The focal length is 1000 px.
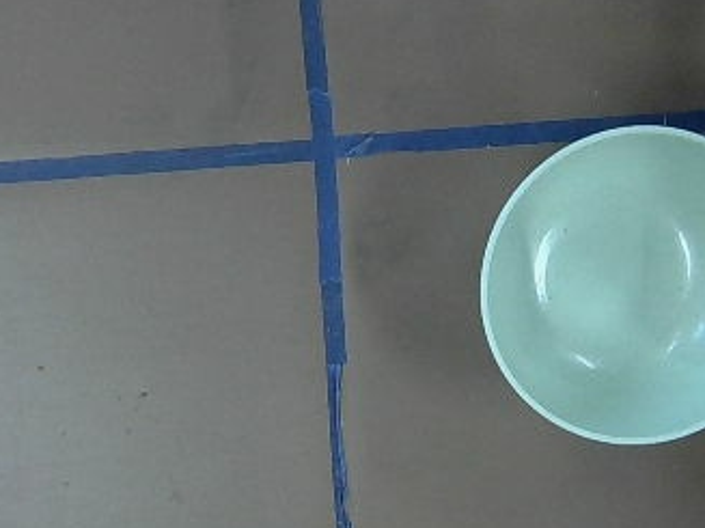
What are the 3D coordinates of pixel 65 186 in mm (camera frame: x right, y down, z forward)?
(-133, -36, 465)

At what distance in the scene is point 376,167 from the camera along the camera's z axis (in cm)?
47.1

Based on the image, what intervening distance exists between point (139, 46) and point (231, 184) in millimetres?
75

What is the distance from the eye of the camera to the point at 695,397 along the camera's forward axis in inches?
17.53

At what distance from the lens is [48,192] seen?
0.47m

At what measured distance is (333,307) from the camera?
0.48 metres

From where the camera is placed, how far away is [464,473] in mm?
486

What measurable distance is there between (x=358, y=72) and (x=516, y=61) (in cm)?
7.3

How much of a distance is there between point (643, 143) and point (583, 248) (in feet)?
0.21

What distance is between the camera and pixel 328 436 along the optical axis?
18.96 inches

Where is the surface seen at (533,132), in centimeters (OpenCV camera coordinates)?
(8.4, -6.1, 47.2)

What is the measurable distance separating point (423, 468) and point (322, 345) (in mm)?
78

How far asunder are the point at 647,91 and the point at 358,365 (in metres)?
0.19

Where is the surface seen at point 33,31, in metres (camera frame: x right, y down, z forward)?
(-0.145, -0.105, 0.458)

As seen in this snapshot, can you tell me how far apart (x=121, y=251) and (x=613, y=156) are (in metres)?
0.23

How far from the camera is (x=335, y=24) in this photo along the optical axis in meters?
0.46

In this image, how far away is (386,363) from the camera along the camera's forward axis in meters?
0.48

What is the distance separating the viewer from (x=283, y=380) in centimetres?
47.8
